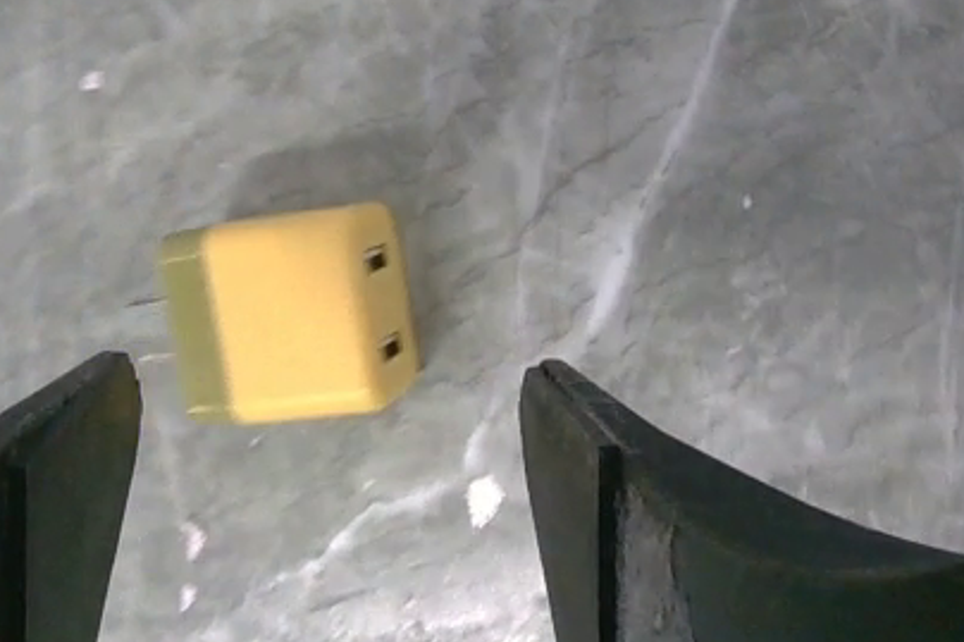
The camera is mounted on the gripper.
- Would the yellow plug be too wide for fingers opened to 2.1 centimetres? True or false?
- True.
- Identify the direction, left or right, in which the yellow plug must move to be horizontally centred in the picture.
- Right.
